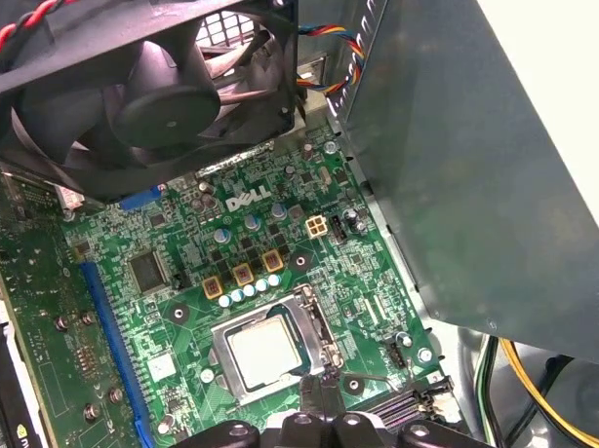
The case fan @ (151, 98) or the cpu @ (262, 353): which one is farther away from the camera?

cpu

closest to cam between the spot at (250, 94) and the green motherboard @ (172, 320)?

spot at (250, 94)

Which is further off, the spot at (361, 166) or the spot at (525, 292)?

spot at (361, 166)

